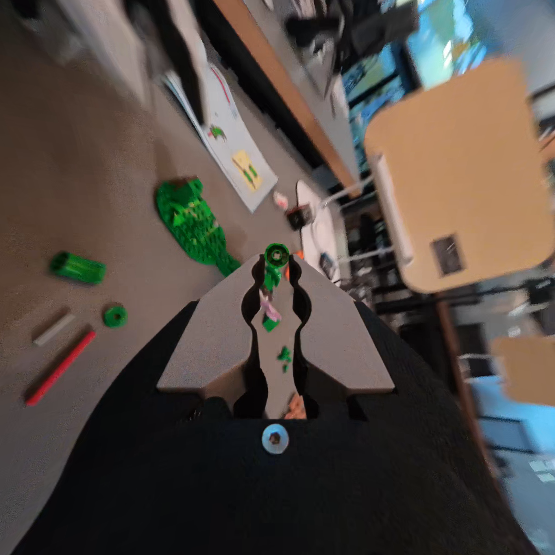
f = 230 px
**Straight-line distance, the spot at 187,132 to the spot at 540,10? Report lengths in centimetres. Spell it out.**
five hundred ninety-two centimetres

**Which is the more distant of the spot at 540,10 and the spot at 153,107?**
the spot at 540,10

**Tell me the distance from the camera to the spot at 544,93. Report lengths in centimetres. Spell it out.**
one hundred thirty-three centimetres

**please estimate depth for the spot at 439,19
Report lengths in centimetres. Spell it out.**
four hundred forty-one centimetres

**what is distance of the spot at 348,235 to the camera
Report lengths in centimetres. Spell it out.**
two hundred forty-three centimetres

**Which of the spot at 187,132 and the spot at 369,223 is at the front, depth-wise?**
the spot at 187,132

**Quick check: how far is the spot at 153,107 from the spot at 369,223? Report lengths in centimetres. Spell it out.**
two hundred thirty-five centimetres

